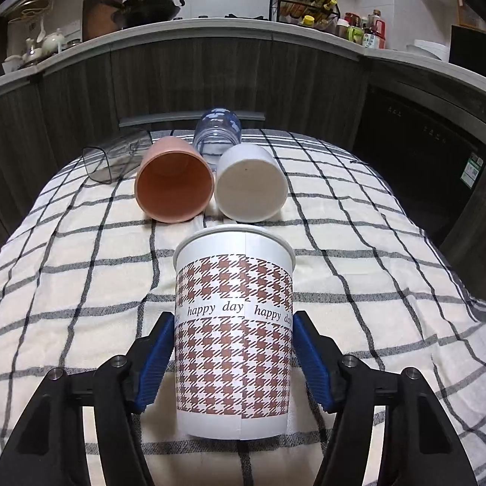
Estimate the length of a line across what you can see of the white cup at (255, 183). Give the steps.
Real size ≈ 6.6 cm
Edge pixels: (215, 180), (288, 186)
Size in pixels = √((288 − 215)² + (186 − 180)²) = 73 px
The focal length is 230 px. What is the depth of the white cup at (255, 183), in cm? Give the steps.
Depth = focal length × real size / size in pixels = 230 × 6.6 / 73 = 20.8 cm
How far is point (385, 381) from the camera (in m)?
0.063
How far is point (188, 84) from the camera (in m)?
0.664
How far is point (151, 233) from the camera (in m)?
0.212
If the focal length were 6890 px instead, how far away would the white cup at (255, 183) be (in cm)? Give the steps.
Depth = focal length × real size / size in pixels = 6890 × 6.6 / 73 = 622.9 cm
